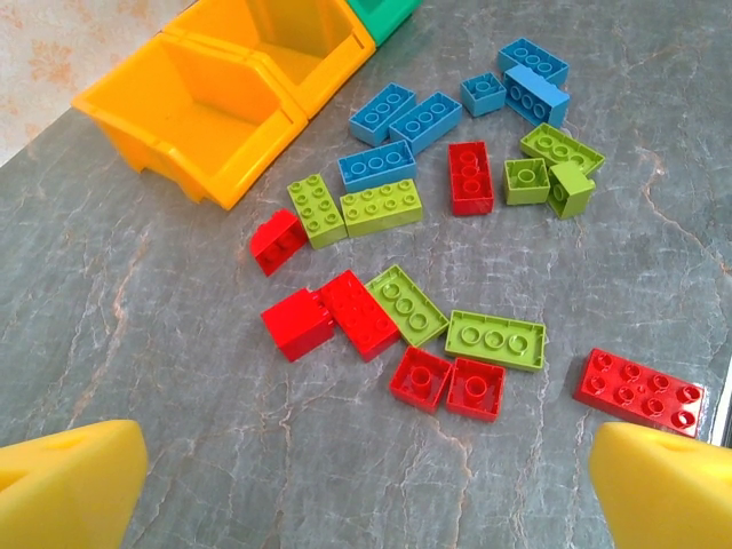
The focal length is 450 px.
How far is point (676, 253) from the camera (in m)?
0.33
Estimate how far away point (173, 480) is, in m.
0.30
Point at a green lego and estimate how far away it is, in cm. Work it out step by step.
Position in the image: (507, 342)
Endpoints: (447, 333), (542, 348)
Span in pixels = √((542 − 447)² + (348 − 333)²) = 96 px
True span ≈ 6.4 cm
Distance = focal length × true span / span in pixels = 450 × 6.4 / 96 = 30.0 cm
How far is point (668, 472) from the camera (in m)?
0.07
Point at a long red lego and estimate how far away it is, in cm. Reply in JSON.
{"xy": [615, 386], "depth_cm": 27.7}
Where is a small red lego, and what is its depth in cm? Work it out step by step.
Position in the image: (278, 237)
Endpoints: (256, 259), (299, 219)
Span in pixels = √((299 − 256)² + (259 − 219)²) = 59 px
True span ≈ 4.7 cm
Distance = focal length × true span / span in pixels = 450 × 4.7 / 59 = 35.8 cm
